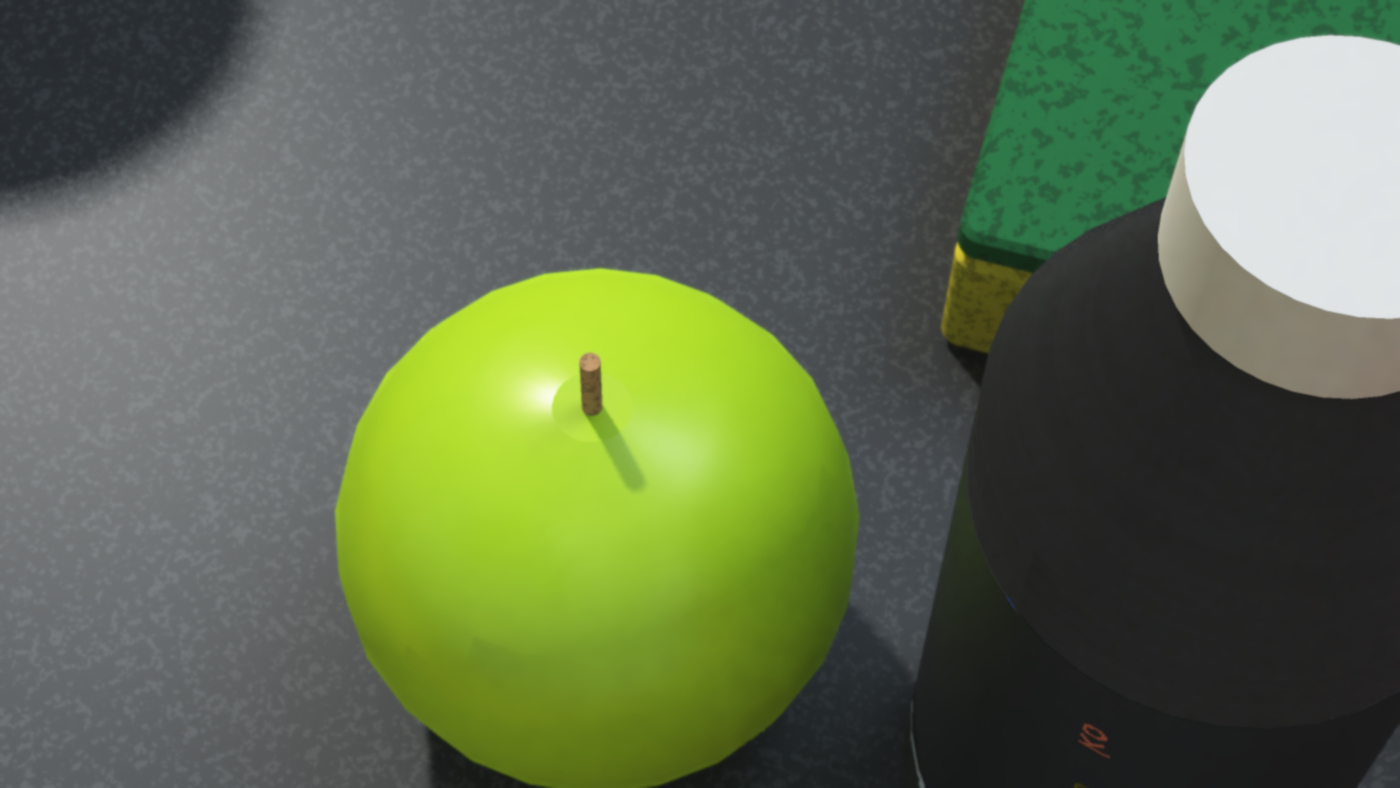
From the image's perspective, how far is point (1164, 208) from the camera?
218 mm

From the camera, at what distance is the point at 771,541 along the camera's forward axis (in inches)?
11.24

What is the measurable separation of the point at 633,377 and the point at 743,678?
1.51 inches

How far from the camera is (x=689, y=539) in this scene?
11.04 inches

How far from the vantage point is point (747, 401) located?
0.290 m

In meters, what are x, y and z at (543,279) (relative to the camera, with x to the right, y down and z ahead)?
(-0.020, -0.015, 0.305)

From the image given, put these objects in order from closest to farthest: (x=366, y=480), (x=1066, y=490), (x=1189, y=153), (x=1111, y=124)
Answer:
(x=1189, y=153)
(x=1066, y=490)
(x=366, y=480)
(x=1111, y=124)

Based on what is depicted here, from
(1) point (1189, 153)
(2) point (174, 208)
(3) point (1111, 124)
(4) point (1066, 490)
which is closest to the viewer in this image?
(1) point (1189, 153)

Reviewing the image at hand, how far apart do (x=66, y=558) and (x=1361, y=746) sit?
18.3 cm

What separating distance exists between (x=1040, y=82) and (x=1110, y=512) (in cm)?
13.5

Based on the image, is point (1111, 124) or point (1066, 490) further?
point (1111, 124)

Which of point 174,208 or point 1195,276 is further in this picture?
point 174,208

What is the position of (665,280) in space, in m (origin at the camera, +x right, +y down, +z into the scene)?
(-0.004, -0.014, 0.307)

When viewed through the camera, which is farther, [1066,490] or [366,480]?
[366,480]

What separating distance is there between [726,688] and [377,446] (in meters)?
0.052

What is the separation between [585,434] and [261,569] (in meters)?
0.079

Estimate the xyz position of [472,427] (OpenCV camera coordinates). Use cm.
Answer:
(-2.7, 0.4, 28.5)

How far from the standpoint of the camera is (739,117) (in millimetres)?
384

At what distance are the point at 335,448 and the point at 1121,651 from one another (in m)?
0.150

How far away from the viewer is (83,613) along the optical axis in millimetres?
337

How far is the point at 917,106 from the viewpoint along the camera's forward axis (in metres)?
0.385

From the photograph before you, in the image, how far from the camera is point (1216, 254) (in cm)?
20.4

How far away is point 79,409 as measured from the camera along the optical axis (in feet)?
1.163
